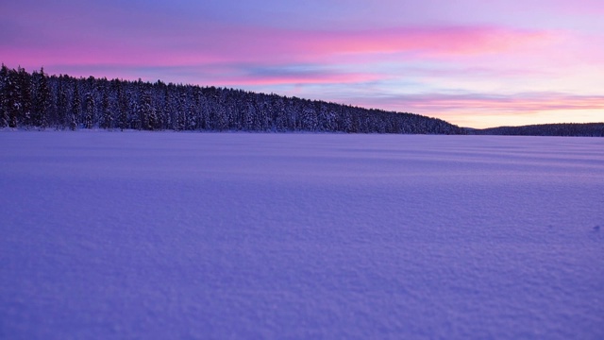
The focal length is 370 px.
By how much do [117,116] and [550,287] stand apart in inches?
3184

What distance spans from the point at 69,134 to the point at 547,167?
1599 inches

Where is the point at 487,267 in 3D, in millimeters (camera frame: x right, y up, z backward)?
(1687, -888, -3342)

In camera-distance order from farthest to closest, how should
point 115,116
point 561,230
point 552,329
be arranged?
point 115,116 → point 561,230 → point 552,329

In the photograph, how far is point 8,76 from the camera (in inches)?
2035

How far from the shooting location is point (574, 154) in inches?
761

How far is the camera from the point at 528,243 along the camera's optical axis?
4.00 meters

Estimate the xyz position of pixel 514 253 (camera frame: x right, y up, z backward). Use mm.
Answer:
(2138, -839, -3691)

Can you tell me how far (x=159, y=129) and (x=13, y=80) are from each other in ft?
90.6

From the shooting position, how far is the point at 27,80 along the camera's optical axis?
57812 millimetres

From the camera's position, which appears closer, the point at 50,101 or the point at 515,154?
the point at 515,154

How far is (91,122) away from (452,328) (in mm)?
76138

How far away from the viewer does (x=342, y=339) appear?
2316mm

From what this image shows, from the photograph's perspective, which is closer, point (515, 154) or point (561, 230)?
point (561, 230)

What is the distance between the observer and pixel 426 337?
7.71 feet

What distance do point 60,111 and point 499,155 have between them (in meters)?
77.5

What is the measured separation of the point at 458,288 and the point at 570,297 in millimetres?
843

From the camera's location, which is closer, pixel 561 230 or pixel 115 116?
pixel 561 230

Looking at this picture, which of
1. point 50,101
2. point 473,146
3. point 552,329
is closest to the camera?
point 552,329

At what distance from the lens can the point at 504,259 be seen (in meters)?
3.54

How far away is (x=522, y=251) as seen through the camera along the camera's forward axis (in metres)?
3.74

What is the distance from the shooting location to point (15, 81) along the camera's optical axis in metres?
51.0

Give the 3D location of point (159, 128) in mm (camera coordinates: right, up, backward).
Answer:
(-29500, 8470, -75812)
